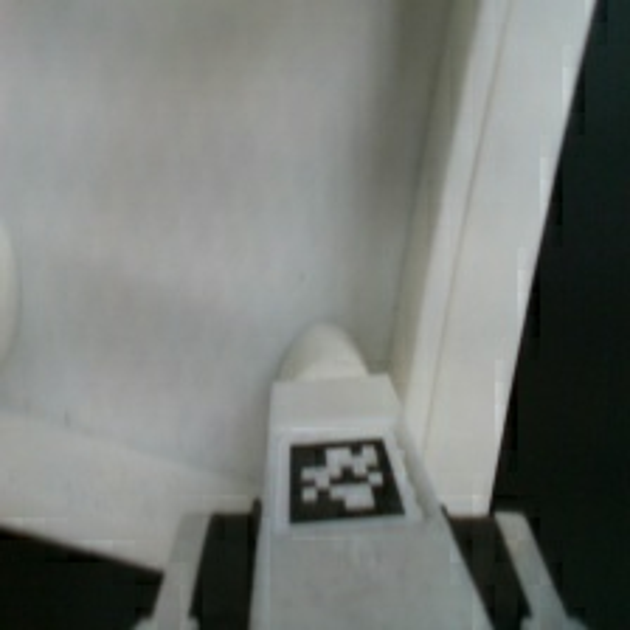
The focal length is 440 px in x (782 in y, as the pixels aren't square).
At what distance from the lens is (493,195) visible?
0.389 ft

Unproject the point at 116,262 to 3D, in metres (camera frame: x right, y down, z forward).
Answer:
(-0.065, -0.008, 0.143)

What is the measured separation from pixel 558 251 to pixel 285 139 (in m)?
0.093

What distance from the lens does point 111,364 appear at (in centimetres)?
14.7

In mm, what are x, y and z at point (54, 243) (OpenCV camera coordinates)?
(-84, -12, 141)

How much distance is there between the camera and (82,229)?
14.1cm

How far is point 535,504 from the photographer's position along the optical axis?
16.0 centimetres

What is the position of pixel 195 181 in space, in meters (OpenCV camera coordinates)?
(-0.039, -0.023, 0.141)

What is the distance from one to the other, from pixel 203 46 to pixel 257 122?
20 millimetres

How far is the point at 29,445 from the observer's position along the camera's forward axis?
14.3 centimetres

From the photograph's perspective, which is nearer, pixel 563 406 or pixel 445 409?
pixel 445 409

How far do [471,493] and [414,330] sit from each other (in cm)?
3.2

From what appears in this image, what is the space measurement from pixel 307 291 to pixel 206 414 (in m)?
0.042

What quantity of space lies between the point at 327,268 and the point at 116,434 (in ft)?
0.255

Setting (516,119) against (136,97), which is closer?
(516,119)

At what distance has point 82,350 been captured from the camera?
14.6 cm

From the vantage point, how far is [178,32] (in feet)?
0.441

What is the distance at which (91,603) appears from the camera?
15.7 centimetres

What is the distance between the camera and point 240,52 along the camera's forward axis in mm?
136
